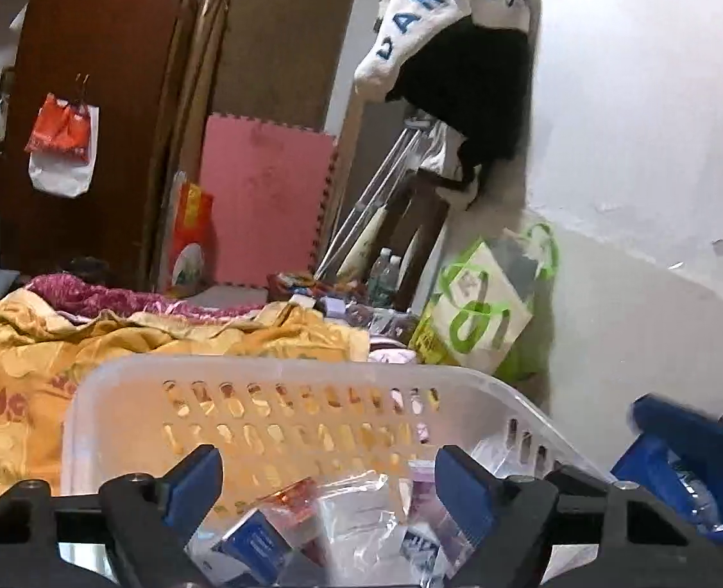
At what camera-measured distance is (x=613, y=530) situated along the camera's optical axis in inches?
2.79

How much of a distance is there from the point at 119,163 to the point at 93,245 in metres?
0.411

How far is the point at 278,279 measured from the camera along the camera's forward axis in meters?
1.659

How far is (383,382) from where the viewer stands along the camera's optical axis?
308 millimetres

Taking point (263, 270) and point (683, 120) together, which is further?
point (263, 270)

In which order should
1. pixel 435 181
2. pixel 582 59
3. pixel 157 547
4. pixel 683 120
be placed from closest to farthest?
pixel 157 547 < pixel 683 120 < pixel 582 59 < pixel 435 181

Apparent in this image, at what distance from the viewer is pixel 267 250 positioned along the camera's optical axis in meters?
2.671

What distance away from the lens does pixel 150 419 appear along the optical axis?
235mm

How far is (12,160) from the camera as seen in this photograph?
1.755 meters

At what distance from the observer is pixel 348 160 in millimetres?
2681

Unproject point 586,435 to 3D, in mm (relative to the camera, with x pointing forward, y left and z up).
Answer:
(878, -470, -278)

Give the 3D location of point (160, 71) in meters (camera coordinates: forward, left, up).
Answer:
(1.855, 0.878, 1.028)

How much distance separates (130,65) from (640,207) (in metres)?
2.039

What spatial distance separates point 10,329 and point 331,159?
2.099 metres

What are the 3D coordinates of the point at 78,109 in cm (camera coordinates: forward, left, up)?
(176.7, 124.2, 87.1)

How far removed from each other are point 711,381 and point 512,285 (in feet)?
1.642

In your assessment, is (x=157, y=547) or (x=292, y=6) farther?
(x=292, y=6)

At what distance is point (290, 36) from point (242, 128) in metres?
0.610

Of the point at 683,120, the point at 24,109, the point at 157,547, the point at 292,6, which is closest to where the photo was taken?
the point at 157,547

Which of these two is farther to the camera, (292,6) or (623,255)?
(292,6)

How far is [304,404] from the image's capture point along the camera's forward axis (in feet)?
0.925

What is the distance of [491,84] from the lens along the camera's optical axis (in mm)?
1152

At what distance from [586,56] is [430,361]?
0.871m
